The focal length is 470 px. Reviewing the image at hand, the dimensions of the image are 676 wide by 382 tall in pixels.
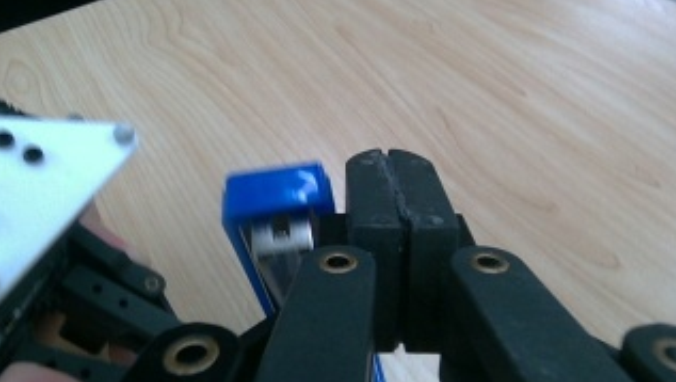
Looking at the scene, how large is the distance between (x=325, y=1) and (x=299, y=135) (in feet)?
0.517

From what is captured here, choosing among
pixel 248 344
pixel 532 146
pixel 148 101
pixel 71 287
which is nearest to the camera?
pixel 248 344

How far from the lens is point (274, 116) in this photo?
12.15 inches

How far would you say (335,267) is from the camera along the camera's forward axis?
7.2 centimetres

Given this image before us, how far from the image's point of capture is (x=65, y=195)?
115 millimetres

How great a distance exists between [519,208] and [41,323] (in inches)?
9.01

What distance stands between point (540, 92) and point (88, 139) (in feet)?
0.930

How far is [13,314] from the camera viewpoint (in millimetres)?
138

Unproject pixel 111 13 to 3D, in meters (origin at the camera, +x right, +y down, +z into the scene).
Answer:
(-0.193, -0.152, 0.391)

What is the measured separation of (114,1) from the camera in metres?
0.404

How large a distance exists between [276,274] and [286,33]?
306mm

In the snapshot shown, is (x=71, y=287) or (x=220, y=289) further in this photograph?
(x=220, y=289)

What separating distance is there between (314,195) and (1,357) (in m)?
0.117

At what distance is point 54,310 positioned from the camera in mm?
161

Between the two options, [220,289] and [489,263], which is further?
[220,289]

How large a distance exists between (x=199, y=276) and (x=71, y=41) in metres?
0.253

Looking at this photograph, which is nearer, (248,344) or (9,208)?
(248,344)

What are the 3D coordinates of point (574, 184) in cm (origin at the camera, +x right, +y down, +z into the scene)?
(13.7, -0.4, 26.5)

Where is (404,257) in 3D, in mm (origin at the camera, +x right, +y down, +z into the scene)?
(11, 11, 79)

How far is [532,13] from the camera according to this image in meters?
0.368

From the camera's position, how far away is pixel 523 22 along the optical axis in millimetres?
360

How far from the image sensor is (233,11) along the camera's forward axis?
386 millimetres

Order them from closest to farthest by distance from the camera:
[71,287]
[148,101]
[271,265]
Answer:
[271,265]
[71,287]
[148,101]
